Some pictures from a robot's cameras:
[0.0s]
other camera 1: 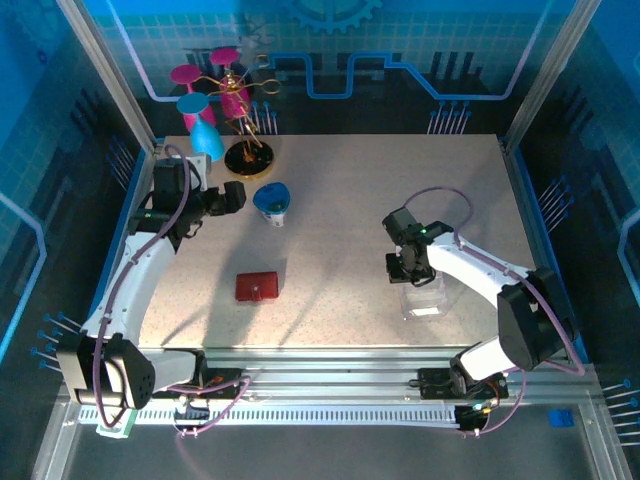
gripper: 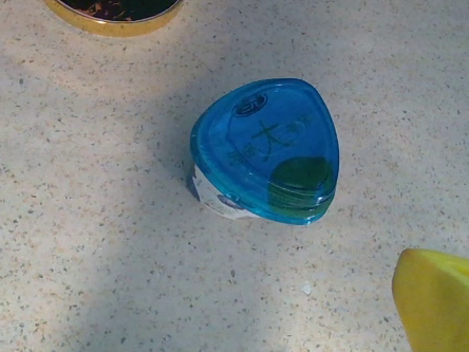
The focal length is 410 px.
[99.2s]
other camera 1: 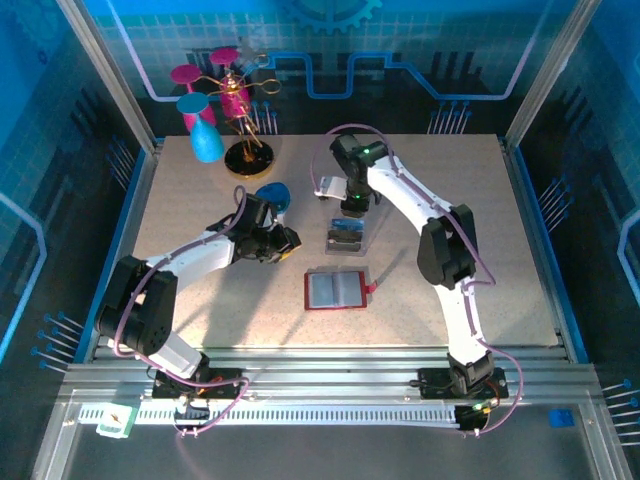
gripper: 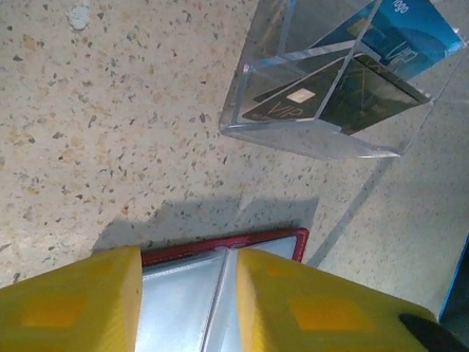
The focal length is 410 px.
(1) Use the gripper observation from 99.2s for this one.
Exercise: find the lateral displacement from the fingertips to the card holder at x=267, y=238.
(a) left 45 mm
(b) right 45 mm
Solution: b
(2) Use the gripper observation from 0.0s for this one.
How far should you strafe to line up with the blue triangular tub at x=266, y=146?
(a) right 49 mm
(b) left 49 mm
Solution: a
